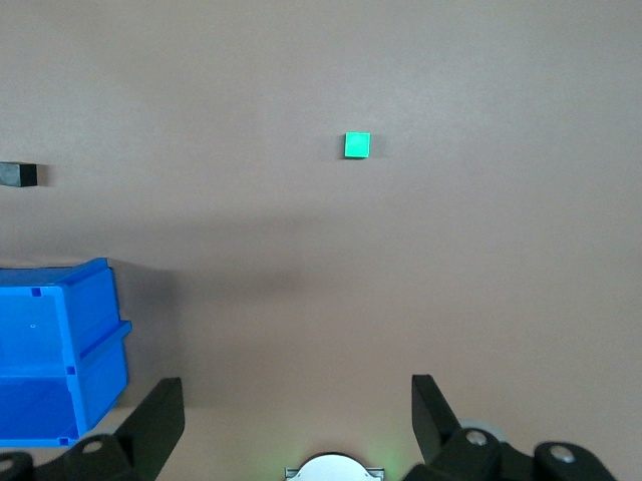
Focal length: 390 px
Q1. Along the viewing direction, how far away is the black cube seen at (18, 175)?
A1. Close to 0.59 metres.

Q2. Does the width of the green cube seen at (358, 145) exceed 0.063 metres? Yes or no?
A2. No

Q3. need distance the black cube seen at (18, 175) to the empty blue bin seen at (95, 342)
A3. It comes to 0.28 metres.

